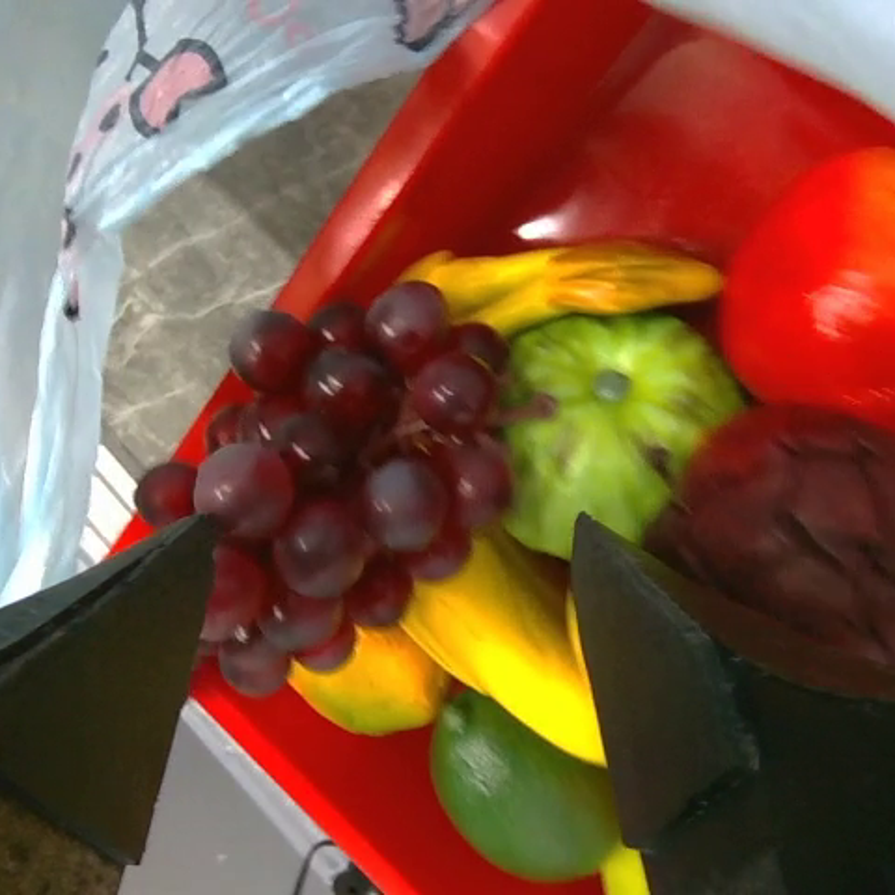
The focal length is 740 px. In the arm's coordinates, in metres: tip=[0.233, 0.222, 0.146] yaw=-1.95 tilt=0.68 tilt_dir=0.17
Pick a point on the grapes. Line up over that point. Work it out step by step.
Grapes: pixel (342, 457)
Where the gripper would land: (406, 516)
Error right in the picture ≈ -0.016 m
Error up in the picture ≈ 0.011 m
Picture right, in the arm's axes = (cos(yaw), sin(yaw)) = (cos(-1.95), sin(-1.95)) = (-0.370, -0.929)
Picture up, in the arm's axes = (-sin(yaw), cos(yaw)) = (0.929, -0.370)
Move = error right × picture right + error up × picture up = -0.016 × (-0.370, -0.929) + 0.011 × (0.929, -0.370) = (0.016, 0.011) m
Goal = tip + move = (0.233, 0.222) + (0.016, 0.011) = (0.249, 0.233) m
Length of the move = √(0.016² + 0.011²) = 0.019 m
Already lined up (within 0.02 m)? 0.019 < 0.02, so yes
